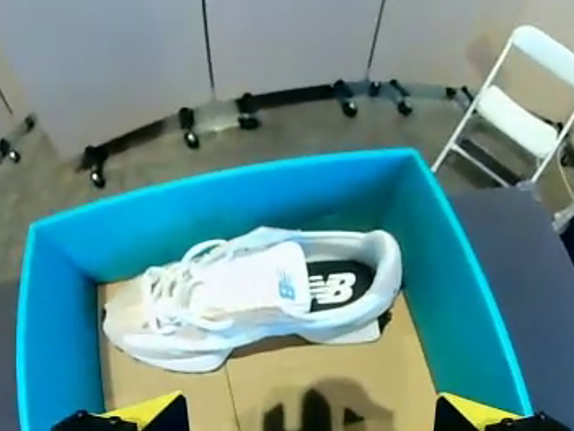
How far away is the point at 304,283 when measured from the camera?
0.264 meters

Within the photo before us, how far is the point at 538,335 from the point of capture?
34.1 centimetres

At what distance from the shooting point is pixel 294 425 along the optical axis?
28.6cm

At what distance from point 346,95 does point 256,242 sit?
166.7 cm

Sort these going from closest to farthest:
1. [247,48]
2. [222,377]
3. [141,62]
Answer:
[222,377], [141,62], [247,48]

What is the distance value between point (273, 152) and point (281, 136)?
123mm

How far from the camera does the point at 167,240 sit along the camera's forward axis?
0.332 m

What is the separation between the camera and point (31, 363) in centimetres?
19.8

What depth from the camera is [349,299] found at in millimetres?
316

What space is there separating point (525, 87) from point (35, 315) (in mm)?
2444

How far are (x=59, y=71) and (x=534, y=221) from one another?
160.6cm

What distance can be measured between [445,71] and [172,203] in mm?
1997

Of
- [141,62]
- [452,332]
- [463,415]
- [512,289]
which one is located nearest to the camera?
[463,415]

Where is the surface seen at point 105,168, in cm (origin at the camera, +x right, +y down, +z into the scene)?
(-91.0, -26.4, 155.1)

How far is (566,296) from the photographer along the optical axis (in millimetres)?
373

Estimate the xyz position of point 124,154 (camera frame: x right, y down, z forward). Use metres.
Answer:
(-0.823, -0.337, 1.603)

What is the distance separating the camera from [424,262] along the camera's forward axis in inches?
12.40

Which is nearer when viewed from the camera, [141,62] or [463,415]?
[463,415]

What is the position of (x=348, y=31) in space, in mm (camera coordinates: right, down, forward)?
(274, -912, 1497)

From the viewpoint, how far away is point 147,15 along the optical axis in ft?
3.691

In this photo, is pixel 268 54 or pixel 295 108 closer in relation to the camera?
pixel 268 54

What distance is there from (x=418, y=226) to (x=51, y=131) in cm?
161.5

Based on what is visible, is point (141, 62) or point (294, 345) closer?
point (294, 345)
